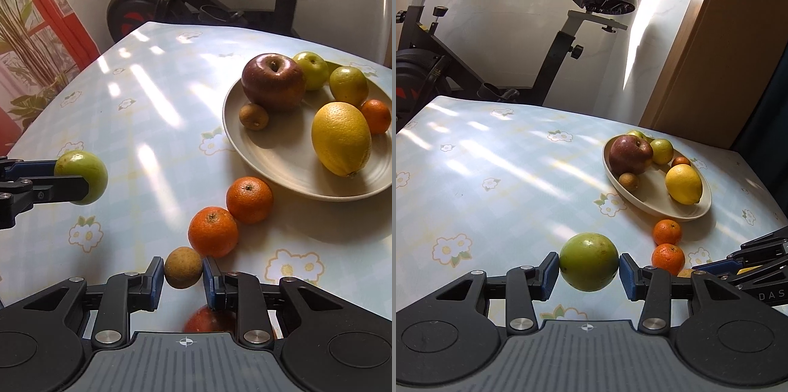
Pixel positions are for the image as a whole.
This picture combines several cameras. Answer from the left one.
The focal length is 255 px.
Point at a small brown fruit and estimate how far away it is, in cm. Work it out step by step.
Location: (183, 267)
Opposite edges: (184, 246), (184, 288)
Size in pixels = 288 − 246 = 42 px
True size ≈ 2.3 cm
Depth = focal length × true size ÷ size in pixels = 255 × 2.3 ÷ 42 = 14.0 cm
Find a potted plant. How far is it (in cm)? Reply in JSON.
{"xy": [15, 33], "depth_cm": 49.6}
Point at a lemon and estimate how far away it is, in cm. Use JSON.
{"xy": [341, 138], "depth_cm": 16.2}
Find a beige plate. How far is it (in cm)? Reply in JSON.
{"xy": [279, 166], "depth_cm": 22.0}
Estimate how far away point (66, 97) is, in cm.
41.6
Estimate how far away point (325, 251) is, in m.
0.178
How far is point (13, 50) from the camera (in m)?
0.522
